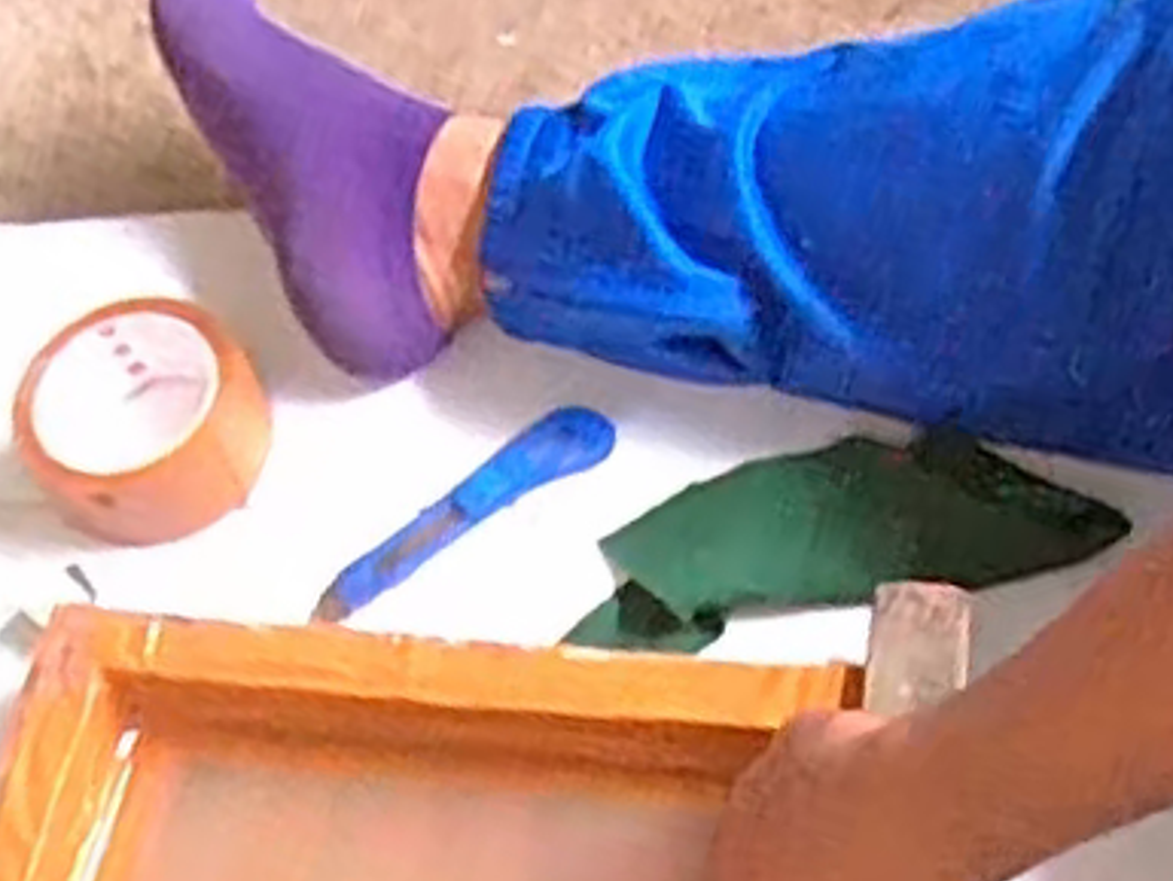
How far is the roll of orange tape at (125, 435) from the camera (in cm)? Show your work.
Opposite edges: (11, 420), (272, 420)
Physical span across the view ≈ 11.5 cm
Span in the image = 272 - 11 = 261 px
Focal length ≈ 1710 px
Distance = focal length × physical span / span in the image = 1710 × 11.5 / 261 = 75.3 cm
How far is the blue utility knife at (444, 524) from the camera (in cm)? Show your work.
Opposite edges: (313, 610), (613, 424)
Physical span across the view ≈ 15.3 cm
Span in the image = √((613 - 313)² + (610 - 424)²) = 353 px
Distance = focal length × physical span / span in the image = 1710 × 15.3 / 353 = 74.1 cm
